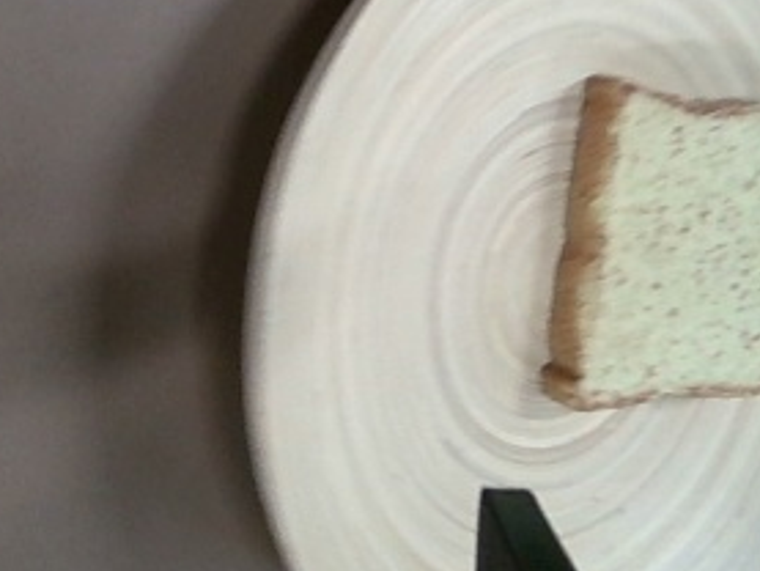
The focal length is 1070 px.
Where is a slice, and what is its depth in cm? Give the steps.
Position in the image: (725, 231)
Opposite edges: (702, 392), (745, 102)
Span in the image = sqrt((745 - 702)**2 + (392 - 102)**2) = 293 px
Physical span ~ 11.0 cm
Distance from the camera = focal length * physical span / span in the image = 1070 * 11.0 / 293 = 40.2 cm
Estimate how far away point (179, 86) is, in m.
0.316
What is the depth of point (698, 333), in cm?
39.3
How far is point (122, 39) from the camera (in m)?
0.305
